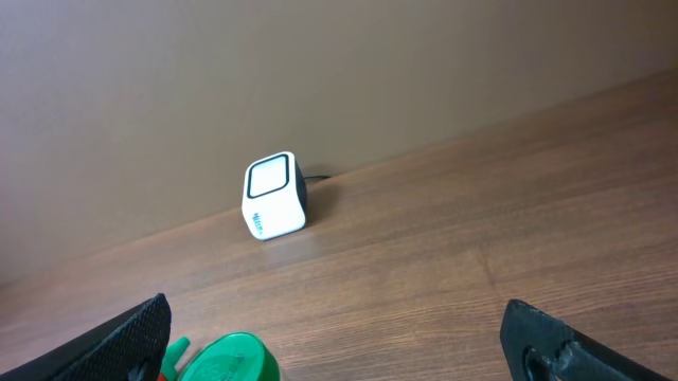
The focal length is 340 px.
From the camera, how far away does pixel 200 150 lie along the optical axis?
63.3 centimetres

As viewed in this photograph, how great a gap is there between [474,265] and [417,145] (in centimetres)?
31.4

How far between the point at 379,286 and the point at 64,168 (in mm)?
669

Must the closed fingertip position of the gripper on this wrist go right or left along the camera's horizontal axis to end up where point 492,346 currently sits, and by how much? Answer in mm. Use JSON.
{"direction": "right", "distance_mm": 119}

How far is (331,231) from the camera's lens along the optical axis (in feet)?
1.584

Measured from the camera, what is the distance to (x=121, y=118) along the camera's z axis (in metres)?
0.610

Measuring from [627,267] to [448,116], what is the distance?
0.364m

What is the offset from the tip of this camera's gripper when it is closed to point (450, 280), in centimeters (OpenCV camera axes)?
(11.1, 5.3, 23.5)

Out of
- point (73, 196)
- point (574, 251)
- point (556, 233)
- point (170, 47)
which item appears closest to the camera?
point (574, 251)

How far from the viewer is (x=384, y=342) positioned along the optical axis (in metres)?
0.297

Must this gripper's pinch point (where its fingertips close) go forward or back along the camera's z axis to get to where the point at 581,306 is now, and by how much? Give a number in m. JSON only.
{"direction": "forward", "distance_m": 0.166}

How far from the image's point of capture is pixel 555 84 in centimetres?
55.0

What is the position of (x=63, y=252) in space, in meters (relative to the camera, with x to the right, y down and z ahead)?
(-0.615, 0.143, 0.766)

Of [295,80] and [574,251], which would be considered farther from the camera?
[295,80]

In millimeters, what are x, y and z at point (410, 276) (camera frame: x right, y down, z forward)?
(77, 90, 353)

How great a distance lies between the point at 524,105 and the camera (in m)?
0.569

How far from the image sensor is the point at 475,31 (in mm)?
519

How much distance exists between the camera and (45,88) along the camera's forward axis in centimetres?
59.1

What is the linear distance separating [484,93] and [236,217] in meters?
0.485

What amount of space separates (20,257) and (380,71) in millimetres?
895

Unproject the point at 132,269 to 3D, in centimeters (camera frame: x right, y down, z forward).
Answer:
(-36.9, 14.6, 62.0)

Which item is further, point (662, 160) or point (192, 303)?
point (192, 303)

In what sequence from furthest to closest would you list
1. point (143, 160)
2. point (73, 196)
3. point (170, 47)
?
1. point (73, 196)
2. point (143, 160)
3. point (170, 47)

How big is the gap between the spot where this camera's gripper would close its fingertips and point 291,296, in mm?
316

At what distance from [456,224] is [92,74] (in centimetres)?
62.4

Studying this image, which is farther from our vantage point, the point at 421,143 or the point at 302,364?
the point at 421,143

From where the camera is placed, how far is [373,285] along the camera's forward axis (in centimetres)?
36.2
